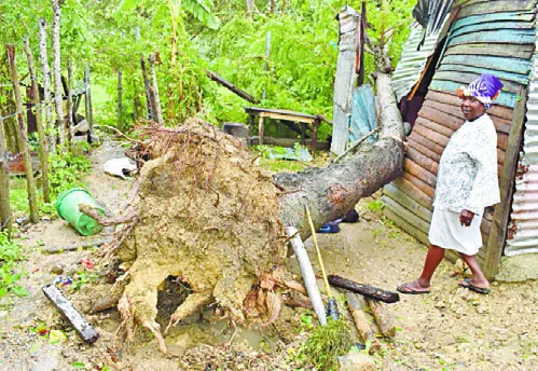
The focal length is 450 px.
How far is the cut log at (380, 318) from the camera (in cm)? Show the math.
Edge pixels: (371, 298), (391, 338)
Actual size ~ 42.3 cm
Size in pixels = sqrt((391 - 371)**2 + (338 - 298)**2) = 45 px
Depth = focal length * actual size / size in pixels = 450 * 42.3 / 45 = 423.0 cm
